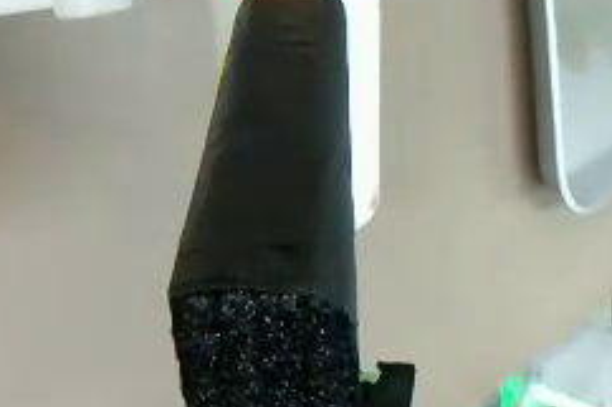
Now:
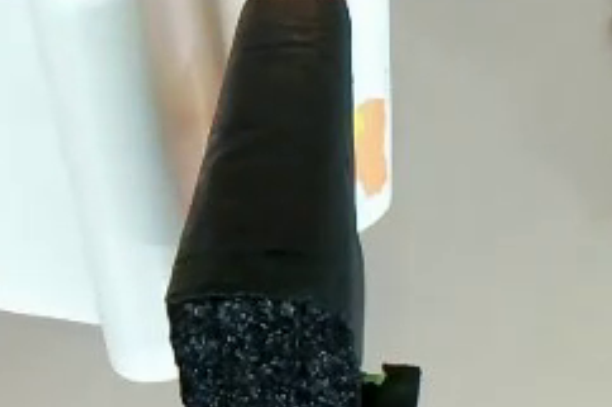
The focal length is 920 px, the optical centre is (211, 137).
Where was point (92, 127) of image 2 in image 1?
out of view
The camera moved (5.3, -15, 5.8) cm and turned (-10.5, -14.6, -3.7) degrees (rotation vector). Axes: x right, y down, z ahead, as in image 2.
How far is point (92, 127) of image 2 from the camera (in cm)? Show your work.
In image 1: out of view, so can't triangulate
Depth by eye ~ 19.2 cm
